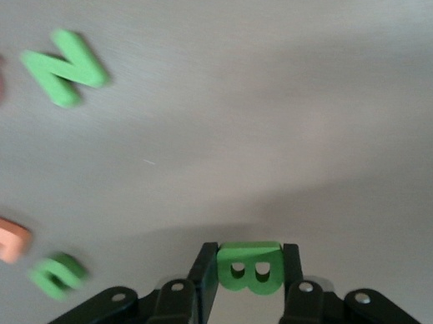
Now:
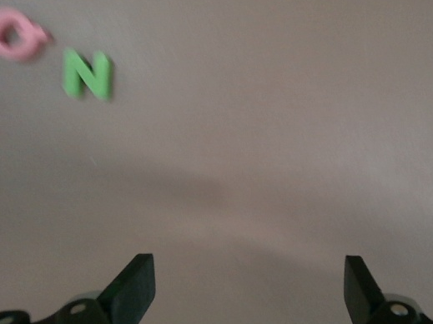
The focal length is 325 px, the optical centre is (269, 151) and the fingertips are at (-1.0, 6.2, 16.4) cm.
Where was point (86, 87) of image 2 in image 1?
[76, 83]
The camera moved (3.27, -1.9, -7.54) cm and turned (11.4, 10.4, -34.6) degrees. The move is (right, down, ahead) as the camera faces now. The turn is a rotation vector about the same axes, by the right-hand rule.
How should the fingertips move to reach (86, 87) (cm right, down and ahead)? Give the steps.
Same point in image 1: (76, 83)
Lens distortion: small
Without the rotation = (76, 83) rotated by (-11.4, -10.4, 34.6) degrees = (66, 21)
Disparity in y = 21 - 87 = -66 px
Pixels from centre = 21 - 151 = -130 px
Depth = (focal length * move down - pixels from centre * move ahead) / disparity = (325 * (-1.9) - (-130) * (-7.54)) / (-66) = (-617.5 - 980.2) / (-66) = -1597.7 / (-66) = 24.2 cm
Right of the camera ≈ -13.8 cm
Down from the camera ≈ -4.9 cm
Offset = (right, down, depth) - fingertips = (-13.8, -4.9, 24.2) - (-1.0, 6.2, 16.4) = (-12.8, -11.1, 7.8) cm
Would closing now pinch that exact spot? no
